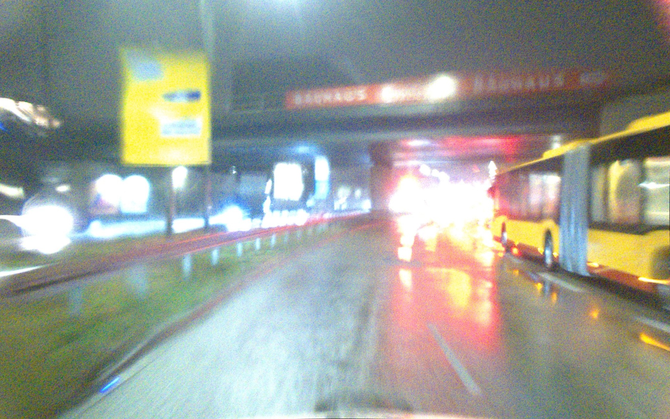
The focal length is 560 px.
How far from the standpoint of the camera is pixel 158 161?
15.4 m

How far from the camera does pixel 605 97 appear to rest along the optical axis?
27138mm

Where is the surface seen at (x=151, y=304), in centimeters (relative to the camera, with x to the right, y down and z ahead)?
(-265, 132, 793)

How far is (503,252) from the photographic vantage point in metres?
19.4

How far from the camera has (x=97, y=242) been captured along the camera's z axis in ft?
57.6

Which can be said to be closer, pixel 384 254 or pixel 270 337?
pixel 270 337

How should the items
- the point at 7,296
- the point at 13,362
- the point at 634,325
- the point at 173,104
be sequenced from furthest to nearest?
the point at 173,104
the point at 634,325
the point at 13,362
the point at 7,296

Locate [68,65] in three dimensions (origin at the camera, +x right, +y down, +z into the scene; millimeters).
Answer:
(-7101, -3499, 14735)

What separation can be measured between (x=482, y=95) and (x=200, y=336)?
25.5m

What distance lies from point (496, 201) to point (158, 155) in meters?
12.8

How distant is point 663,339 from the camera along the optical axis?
7161 mm

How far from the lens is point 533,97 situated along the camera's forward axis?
2843cm

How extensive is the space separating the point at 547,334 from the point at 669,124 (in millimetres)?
3995

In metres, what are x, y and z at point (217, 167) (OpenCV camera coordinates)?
(-3.34, -1.01, 15.35)

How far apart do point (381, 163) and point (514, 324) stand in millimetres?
45863

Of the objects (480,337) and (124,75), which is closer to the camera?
(480,337)

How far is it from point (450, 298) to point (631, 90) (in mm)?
21610

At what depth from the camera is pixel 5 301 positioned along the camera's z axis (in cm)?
463

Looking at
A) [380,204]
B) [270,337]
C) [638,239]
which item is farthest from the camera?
[380,204]

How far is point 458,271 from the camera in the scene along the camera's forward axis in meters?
14.3

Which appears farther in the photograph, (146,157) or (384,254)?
(384,254)

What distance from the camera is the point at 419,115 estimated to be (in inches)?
1294

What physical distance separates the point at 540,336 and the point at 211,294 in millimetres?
4939
